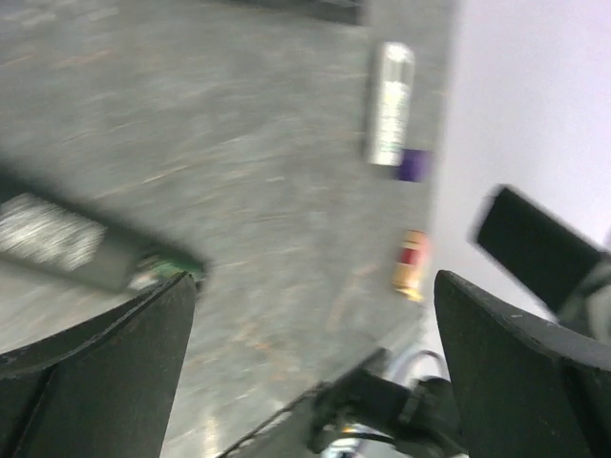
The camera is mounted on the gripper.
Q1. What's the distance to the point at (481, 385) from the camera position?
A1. 105 millimetres

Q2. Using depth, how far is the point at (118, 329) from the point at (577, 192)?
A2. 729 millimetres

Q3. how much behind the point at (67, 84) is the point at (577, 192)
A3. 446 millimetres

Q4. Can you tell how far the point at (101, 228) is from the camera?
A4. 204 millimetres

